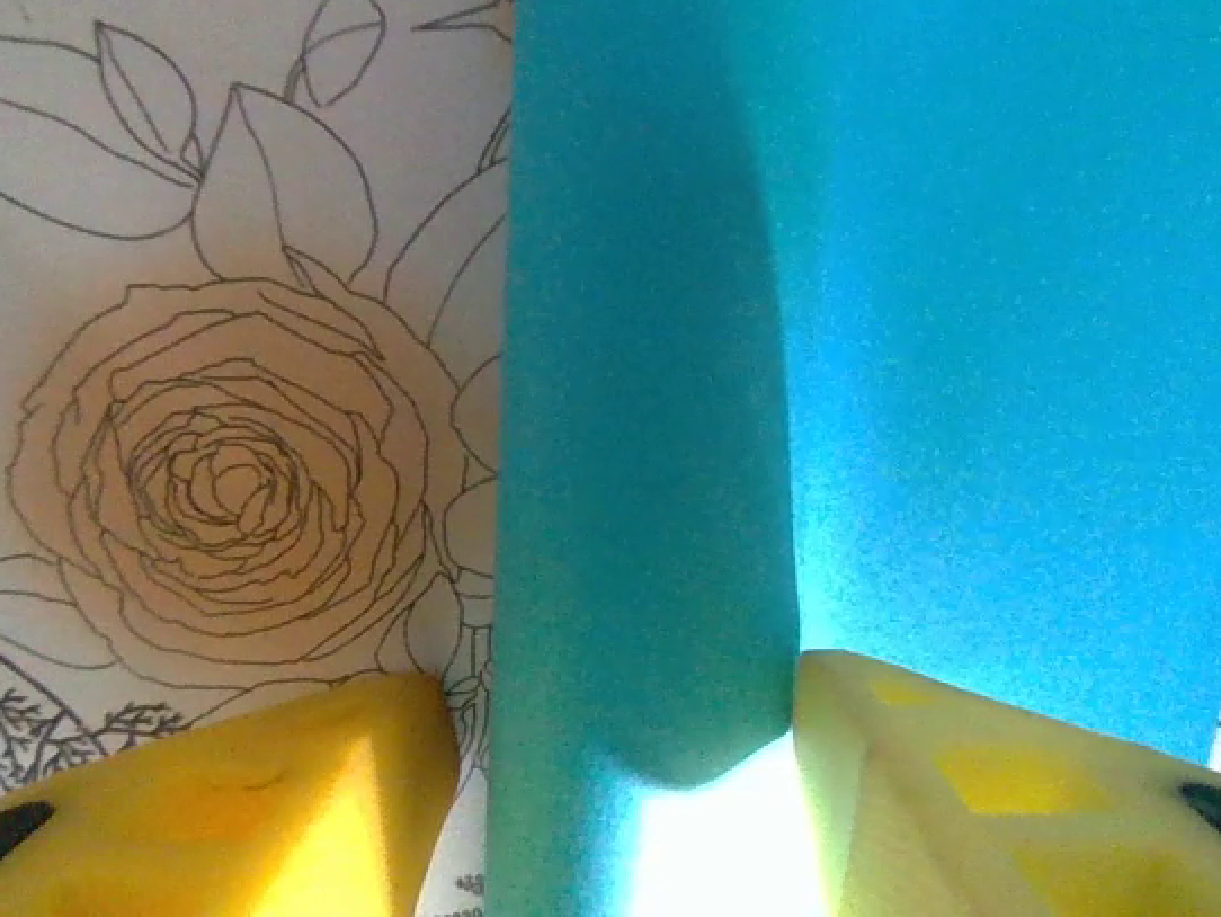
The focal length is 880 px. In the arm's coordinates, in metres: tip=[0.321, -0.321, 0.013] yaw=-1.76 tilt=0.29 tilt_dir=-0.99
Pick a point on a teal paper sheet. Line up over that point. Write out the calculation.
Teal paper sheet: pixel (911, 217)
Going straight down, the gripper lands at: (612, 698)
Error right in the picture ≈ 0.029 m
Error up in the picture ≈ 0.050 m
Picture right, in the arm's axes = (cos(yaw), sin(yaw)) = (cos(-1.76), sin(-1.76)) = (-0.188, -0.982)
Picture up, in the arm's axes = (-sin(yaw), cos(yaw)) = (0.982, -0.188)
Move = error right · picture right + error up · picture up = 0.029 · (-0.188, -0.982) + 0.050 · (0.982, -0.188) = (0.044, -0.038) m
Goal = tip + move = (0.321, -0.321) + (0.044, -0.038) = (0.365, -0.359) m
Length of the move = √(0.044² + (-0.038)²) = 0.058 m
Lined up to begin with (within 0.02 m)? 0.058 ≥ 0.02, so no
